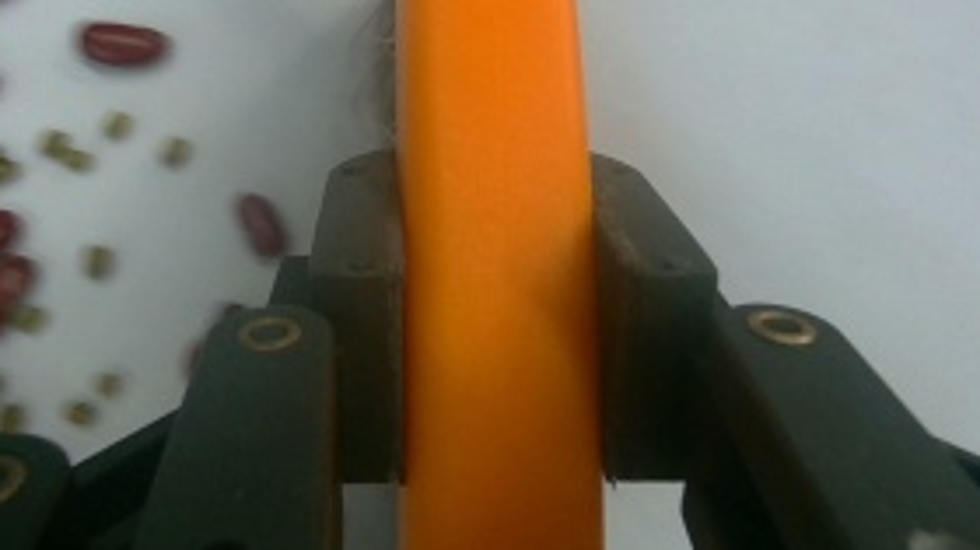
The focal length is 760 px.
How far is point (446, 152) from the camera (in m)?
0.078
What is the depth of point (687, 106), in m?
0.188
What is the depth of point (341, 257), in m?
0.076
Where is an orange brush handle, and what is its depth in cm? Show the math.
Position in the image: (502, 492)
Endpoints: (408, 224), (590, 223)
Apparent span = √((590 - 408)² + (224 - 223)²) = 182 px
Physical span ≈ 1.9 cm
Depth = focal length × physical span / apparent span = 760 × 1.9 / 182 = 7.9 cm
